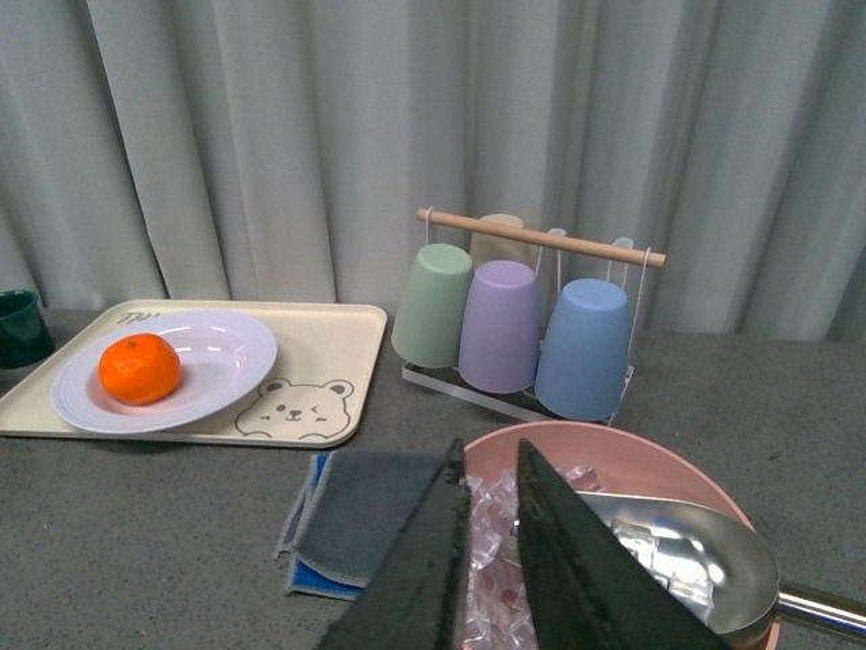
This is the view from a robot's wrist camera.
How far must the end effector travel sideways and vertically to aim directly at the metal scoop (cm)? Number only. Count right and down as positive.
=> 14, 19
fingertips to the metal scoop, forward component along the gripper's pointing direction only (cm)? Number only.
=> 13
